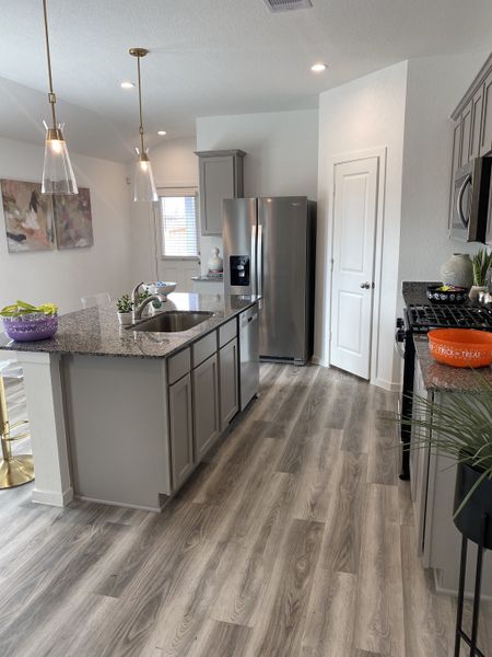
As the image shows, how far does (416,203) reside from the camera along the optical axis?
13.9ft

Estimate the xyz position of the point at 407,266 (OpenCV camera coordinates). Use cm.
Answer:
(144, -55, 434)

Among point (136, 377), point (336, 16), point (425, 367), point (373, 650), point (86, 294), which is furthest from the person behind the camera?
point (86, 294)

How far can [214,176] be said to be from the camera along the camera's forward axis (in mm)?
5828

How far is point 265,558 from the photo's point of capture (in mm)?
2291

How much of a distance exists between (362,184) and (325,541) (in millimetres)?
3377

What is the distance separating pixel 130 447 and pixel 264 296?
3.09 meters

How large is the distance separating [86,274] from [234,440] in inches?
165

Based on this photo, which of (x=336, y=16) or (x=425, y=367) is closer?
(x=425, y=367)

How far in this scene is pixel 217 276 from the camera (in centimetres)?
592

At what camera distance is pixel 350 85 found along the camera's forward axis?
4.66 m

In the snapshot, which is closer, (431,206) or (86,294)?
(431,206)

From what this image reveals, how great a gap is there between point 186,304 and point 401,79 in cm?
262

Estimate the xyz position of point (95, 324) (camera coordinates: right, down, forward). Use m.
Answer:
(-0.98, -0.03, 3.19)

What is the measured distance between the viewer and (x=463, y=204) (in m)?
3.03

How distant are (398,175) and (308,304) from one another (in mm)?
1735

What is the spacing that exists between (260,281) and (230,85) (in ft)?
6.48

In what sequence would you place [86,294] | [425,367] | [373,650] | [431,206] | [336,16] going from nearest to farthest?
[373,650], [425,367], [336,16], [431,206], [86,294]

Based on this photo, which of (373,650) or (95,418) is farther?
(95,418)

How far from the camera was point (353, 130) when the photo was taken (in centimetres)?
469

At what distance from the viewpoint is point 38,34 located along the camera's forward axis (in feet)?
10.8

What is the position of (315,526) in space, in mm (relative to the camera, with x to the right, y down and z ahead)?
(362, 1030, 2541)

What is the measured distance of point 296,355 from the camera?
5.45 metres
